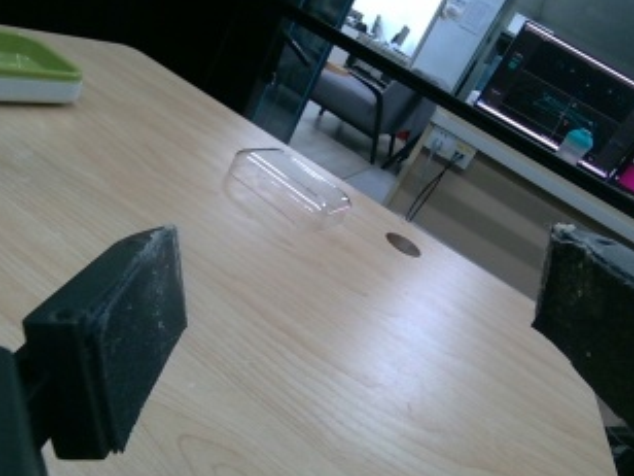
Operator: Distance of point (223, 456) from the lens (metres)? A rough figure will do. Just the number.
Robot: 0.21
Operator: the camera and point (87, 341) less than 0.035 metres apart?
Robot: No
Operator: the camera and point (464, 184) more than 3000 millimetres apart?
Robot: No
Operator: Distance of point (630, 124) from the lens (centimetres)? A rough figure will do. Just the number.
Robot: 136
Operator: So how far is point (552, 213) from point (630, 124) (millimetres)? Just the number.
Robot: 390
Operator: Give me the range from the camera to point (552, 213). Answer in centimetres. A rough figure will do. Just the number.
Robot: 134
